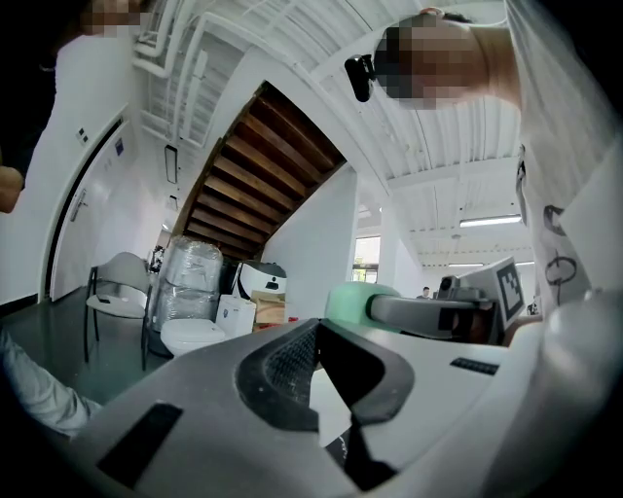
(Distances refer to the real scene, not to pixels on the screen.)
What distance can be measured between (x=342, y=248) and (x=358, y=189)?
766 mm

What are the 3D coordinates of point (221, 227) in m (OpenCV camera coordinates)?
(-1.349, -0.311, 1.898)

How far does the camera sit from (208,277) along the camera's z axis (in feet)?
3.747

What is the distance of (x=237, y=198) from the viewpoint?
65.70 inches

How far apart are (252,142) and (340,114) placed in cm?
93.7

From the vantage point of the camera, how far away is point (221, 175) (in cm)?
147.6

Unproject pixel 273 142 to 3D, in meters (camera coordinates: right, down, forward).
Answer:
(-0.438, -1.111, 1.305)

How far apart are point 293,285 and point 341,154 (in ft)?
5.578

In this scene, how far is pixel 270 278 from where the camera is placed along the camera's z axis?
1.497 meters

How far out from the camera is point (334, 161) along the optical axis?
5.476 ft

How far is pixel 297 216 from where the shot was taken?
2.064 m

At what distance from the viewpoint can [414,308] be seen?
100mm

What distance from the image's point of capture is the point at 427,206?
2178 millimetres

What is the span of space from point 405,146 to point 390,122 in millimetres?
358

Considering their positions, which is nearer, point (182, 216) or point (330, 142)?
point (330, 142)

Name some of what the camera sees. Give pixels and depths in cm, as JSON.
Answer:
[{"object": "soap", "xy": [355, 302], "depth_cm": 12.0}]
